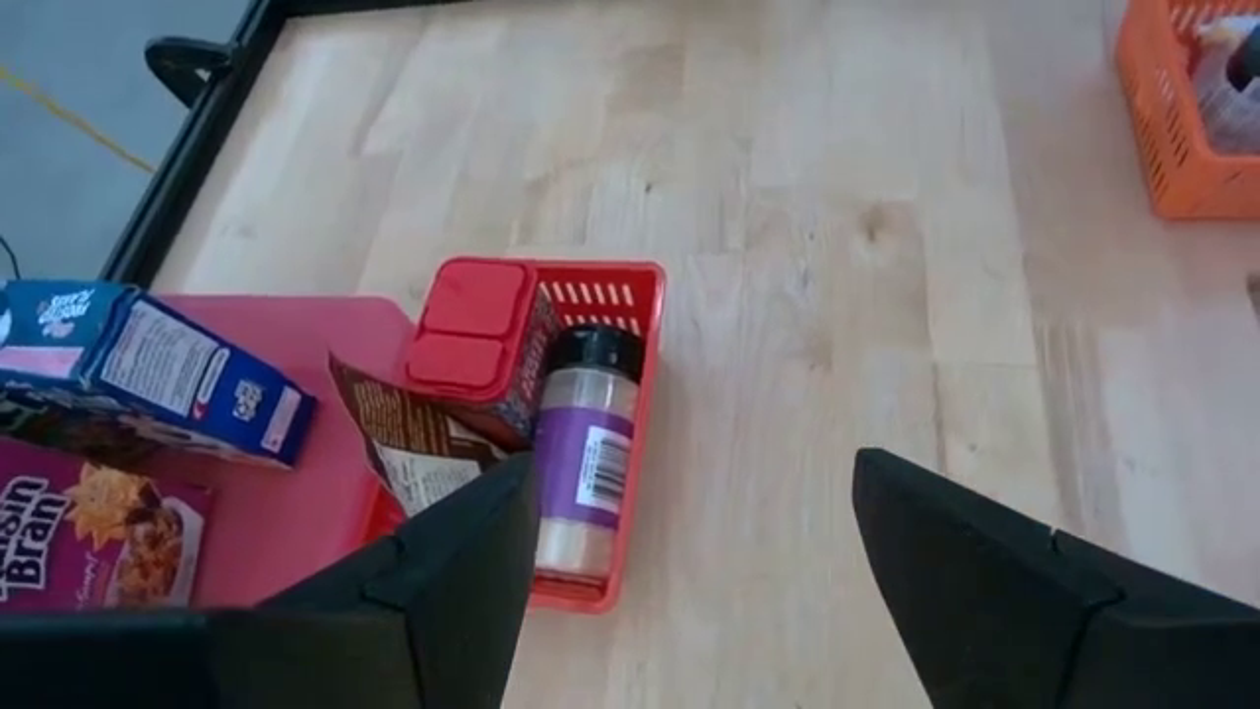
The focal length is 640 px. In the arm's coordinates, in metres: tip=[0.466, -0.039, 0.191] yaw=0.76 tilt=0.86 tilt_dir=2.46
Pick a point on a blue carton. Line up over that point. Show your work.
Blue carton: pixel (111, 365)
Where the gripper would land: (726, 618)
Error right in the image ≈ -0.229 m
Error up in the image ≈ 0.083 m
Image right, in the arm's axes = (cos(yaw), sin(yaw)) = (cos(0.76), sin(0.76)) = (0.725, 0.689)
Image up, in the arm's axes = (-sin(yaw), cos(yaw)) = (-0.689, 0.725)
Move = error right * image right + error up * image up = -0.229 * (0.725, 0.689) + 0.083 * (-0.689, 0.725) = (-0.223, -0.098) m
Target = tip + move = (0.466, -0.039) + (-0.223, -0.098) = (0.243, -0.137) m
Length of the move = sqrt((-0.223)^2 + (-0.098)^2) = 0.244 m
Lined up before moving (within 0.02 m)? 0.244 >= 0.02, so no
